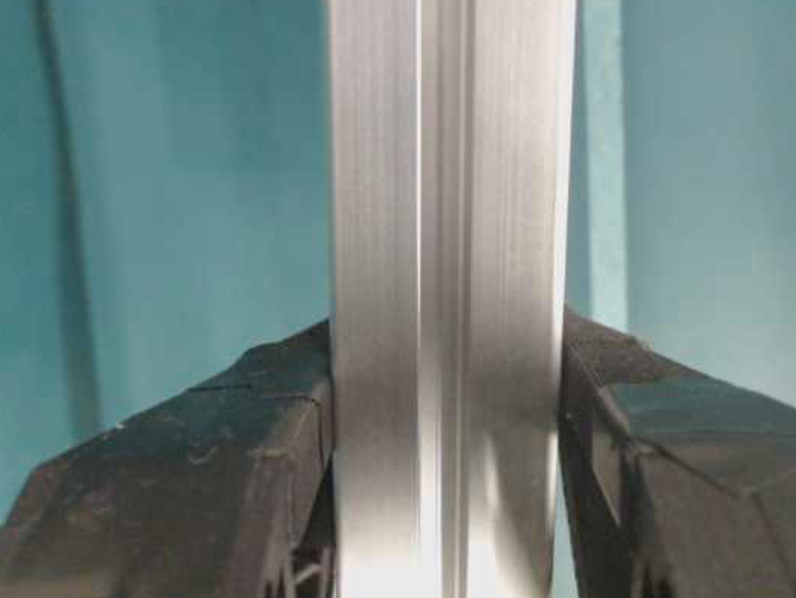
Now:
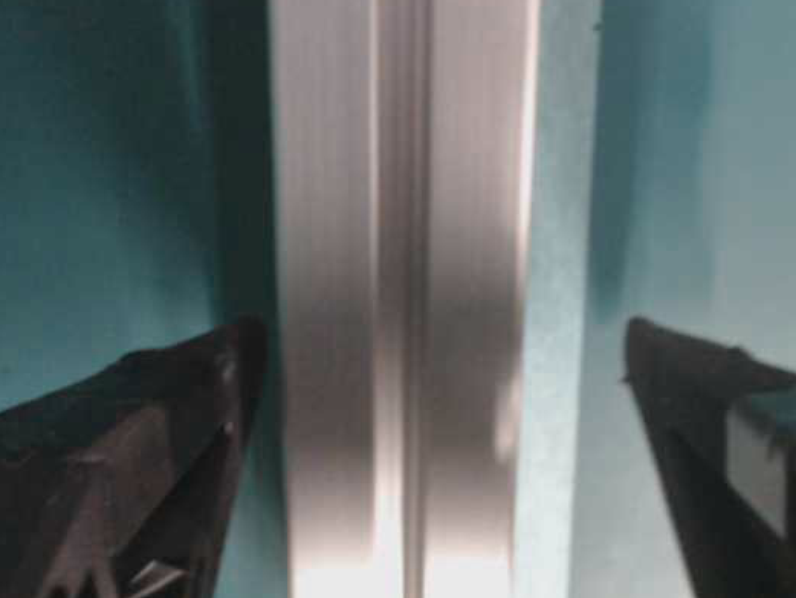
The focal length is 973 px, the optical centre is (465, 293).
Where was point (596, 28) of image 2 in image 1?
[618, 43]
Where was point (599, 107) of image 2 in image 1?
[621, 79]
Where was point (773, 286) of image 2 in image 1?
[714, 163]
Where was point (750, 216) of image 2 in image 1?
[699, 128]
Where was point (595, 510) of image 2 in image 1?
[631, 285]
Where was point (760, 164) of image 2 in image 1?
[701, 102]
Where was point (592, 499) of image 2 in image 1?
[629, 279]
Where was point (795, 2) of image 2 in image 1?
[712, 23]
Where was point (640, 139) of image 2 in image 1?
[642, 93]
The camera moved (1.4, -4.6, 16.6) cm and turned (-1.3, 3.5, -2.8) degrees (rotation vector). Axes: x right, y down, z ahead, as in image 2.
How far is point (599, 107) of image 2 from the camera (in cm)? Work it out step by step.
Match in image 1: (621, 79)
Lens distortion: small
Corrected for the turn = (621, 79) rotated by (1.3, -3.5, 2.8) degrees = (572, 64)
Disparity in y = 64 − 107 = -43 px
Pixels from centre = 64 − 293 = -229 px
Depth = (focal length × move down − pixels from centre × move ahead) ÷ disparity = (973 × (-4.6) − (-229) × 16.6) ÷ (-43) = (-4475.8 − (-3801.4)) ÷ (-43) = -674.4 ÷ (-43) = 15.7 cm
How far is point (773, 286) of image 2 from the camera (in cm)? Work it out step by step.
Match in image 1: (714, 163)
Lens distortion: small
Corrected for the turn = (714, 163) rotated by (1.3, -3.5, 2.8) degrees = (659, 153)
Disparity in y = 153 − 286 = -133 px
Pixels from centre = 153 − 293 = -140 px
Depth = (focal length × move down − pixels from centre × move ahead) ÷ disparity = (973 × (-4.6) − (-140) × 16.6) ÷ (-133) = (-4475.8 − (-2324)) ÷ (-133) = -2151.8 ÷ (-133) = 16.2 cm
